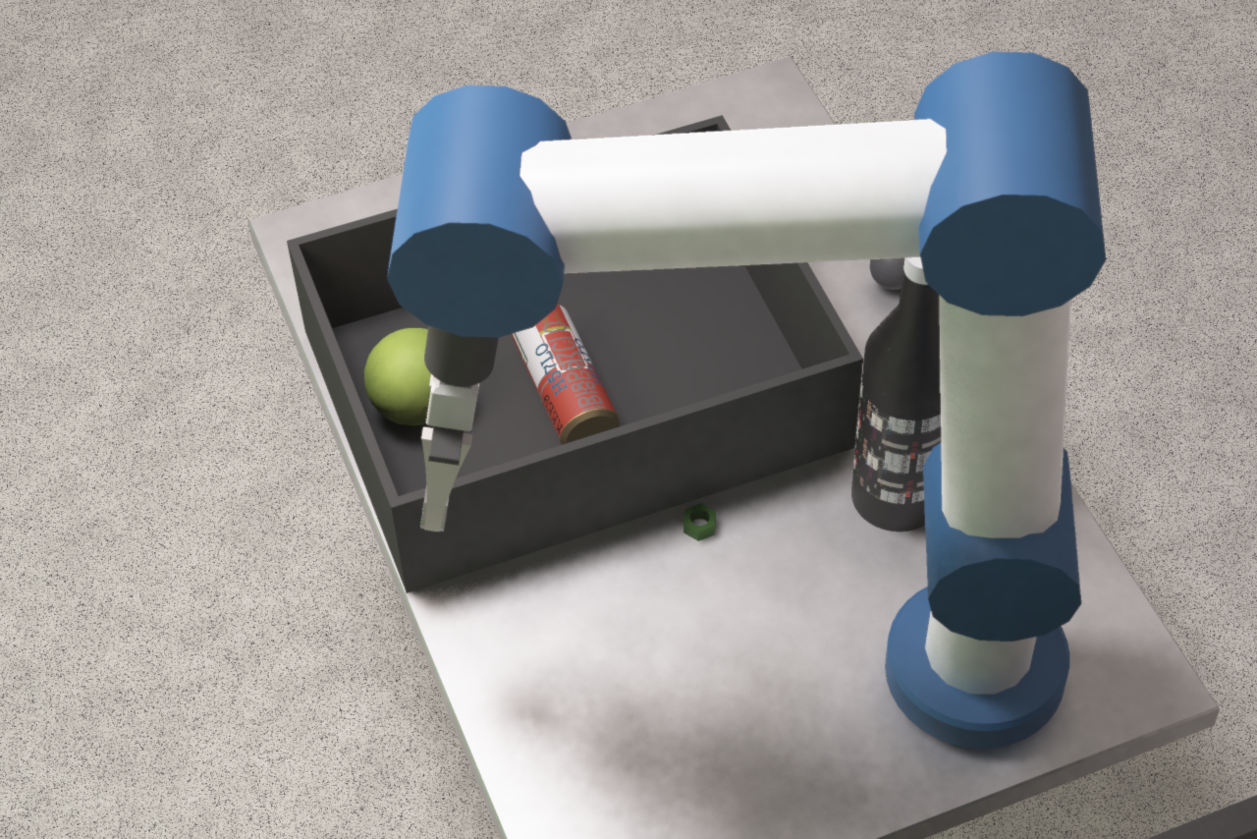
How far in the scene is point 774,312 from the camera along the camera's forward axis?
202.7 cm

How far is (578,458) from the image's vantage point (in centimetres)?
181.2

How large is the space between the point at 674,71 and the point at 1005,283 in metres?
1.88

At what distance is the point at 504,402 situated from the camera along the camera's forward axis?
1.98 meters

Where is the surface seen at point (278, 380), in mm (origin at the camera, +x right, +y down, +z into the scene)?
(-437, -48, 2858)

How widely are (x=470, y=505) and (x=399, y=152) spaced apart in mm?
1371

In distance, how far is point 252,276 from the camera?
9.727ft

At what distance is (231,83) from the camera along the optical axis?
3.19 metres

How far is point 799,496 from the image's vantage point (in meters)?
1.92

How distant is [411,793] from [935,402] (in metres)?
0.97

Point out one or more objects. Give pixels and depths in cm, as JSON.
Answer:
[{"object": "can", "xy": [566, 378], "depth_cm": 192.9}, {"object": "bottle", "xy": [899, 408], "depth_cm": 176.5}]

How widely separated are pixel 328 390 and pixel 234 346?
0.93m

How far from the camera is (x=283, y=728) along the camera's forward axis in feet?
8.37

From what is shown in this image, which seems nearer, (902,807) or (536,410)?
(902,807)

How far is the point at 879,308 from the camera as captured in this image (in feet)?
6.70

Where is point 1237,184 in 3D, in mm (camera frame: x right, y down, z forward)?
(806, -311, 3029)

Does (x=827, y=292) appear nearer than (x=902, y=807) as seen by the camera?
No

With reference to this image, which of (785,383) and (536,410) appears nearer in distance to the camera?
(785,383)
